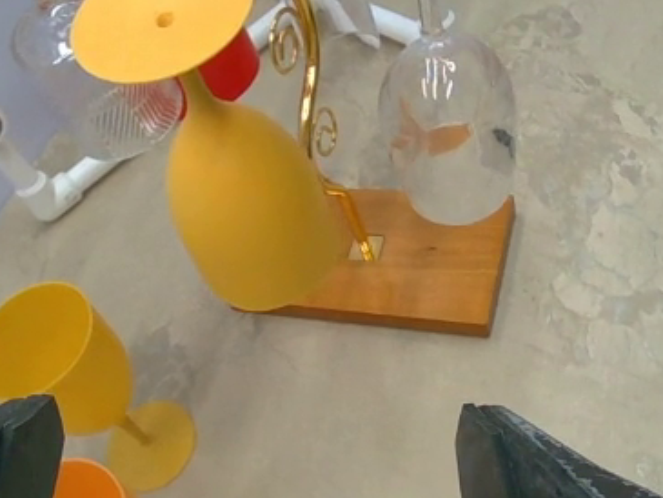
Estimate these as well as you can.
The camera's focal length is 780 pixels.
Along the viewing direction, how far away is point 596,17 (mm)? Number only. 743
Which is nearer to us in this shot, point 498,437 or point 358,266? point 498,437
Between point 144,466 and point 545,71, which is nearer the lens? point 144,466
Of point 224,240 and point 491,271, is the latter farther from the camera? Yes.
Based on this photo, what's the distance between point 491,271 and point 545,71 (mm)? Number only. 236
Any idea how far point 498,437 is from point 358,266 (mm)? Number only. 493
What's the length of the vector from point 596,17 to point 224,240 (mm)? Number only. 516
